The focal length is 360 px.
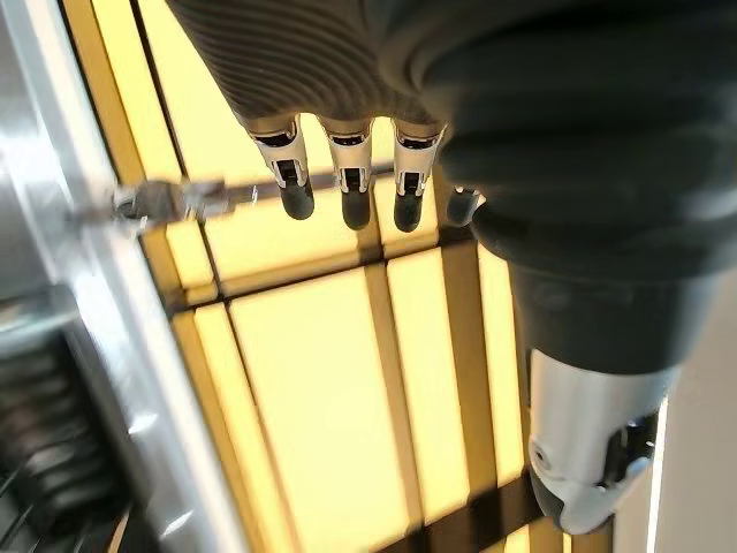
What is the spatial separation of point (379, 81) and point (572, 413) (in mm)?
76

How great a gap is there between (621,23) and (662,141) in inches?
0.59

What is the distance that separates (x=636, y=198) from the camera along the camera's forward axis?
0.050 m

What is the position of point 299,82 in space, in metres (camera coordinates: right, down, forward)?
(-0.016, -0.046, 0.077)

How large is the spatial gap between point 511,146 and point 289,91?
5.3cm

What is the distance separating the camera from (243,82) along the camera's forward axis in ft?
0.261

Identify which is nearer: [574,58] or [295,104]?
[574,58]

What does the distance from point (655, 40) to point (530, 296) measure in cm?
3.8

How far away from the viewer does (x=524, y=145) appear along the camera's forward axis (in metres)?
0.053

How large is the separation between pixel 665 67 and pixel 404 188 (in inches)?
5.38

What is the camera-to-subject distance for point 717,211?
4.8 centimetres

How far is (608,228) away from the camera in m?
0.053

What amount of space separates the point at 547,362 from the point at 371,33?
0.064 m

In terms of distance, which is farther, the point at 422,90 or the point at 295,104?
the point at 295,104

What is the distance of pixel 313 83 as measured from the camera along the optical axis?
77 mm

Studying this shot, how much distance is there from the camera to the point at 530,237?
0.060 m

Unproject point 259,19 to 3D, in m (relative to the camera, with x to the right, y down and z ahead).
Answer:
(-0.020, -0.048, 0.062)

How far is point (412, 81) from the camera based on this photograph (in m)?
0.061

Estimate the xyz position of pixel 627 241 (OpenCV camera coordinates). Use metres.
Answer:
(0.036, -0.008, 0.052)

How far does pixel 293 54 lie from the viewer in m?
0.069
